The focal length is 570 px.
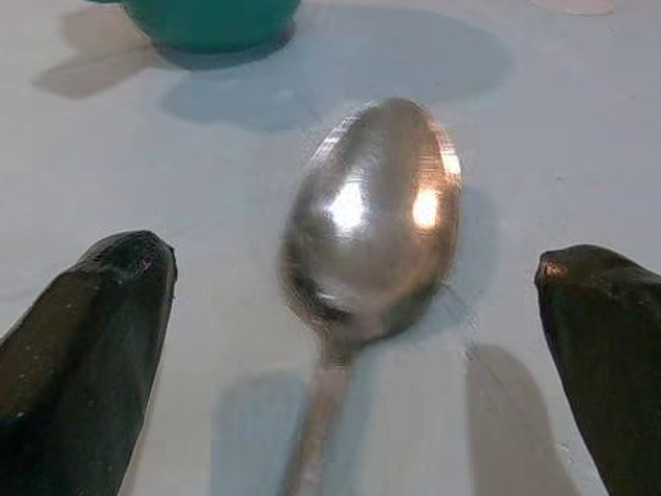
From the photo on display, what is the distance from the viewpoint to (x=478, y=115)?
0.197m

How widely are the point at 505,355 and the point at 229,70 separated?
0.147 metres

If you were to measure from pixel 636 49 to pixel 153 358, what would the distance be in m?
0.230

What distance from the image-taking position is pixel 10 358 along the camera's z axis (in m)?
0.063

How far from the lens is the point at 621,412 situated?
0.268 ft

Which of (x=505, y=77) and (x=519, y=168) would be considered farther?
(x=505, y=77)

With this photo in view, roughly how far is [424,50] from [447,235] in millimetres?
120

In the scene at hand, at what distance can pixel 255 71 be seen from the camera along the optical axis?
0.702 ft

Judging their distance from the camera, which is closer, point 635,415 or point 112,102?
point 635,415

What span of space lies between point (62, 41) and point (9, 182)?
9.2 centimetres

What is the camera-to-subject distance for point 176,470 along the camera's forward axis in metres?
0.109

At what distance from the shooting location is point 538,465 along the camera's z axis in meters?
0.113

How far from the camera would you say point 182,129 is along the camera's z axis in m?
0.186

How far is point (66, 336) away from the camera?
65 mm

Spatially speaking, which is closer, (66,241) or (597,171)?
(66,241)

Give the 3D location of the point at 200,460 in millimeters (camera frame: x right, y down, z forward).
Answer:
(-25, 41, 110)

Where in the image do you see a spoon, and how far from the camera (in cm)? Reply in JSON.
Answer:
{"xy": [368, 218], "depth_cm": 13.5}

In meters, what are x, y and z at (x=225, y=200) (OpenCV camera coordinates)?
(-0.030, -0.014, 0.162)
